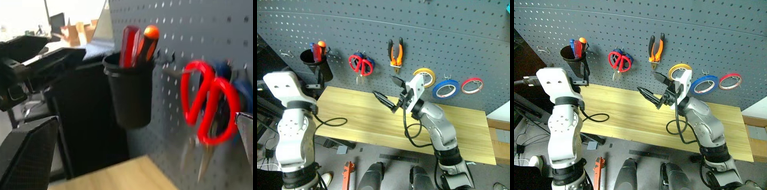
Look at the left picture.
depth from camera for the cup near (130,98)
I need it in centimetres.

Roughly 39.9 cm.

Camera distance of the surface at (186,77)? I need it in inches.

About 13.4 in.

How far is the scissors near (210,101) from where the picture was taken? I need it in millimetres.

Estimated at 276 mm.

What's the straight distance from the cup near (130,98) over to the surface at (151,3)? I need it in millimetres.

Around 161 mm.

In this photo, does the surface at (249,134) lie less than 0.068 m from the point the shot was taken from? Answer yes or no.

No.

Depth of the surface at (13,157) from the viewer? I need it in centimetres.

6.9 cm from the camera.

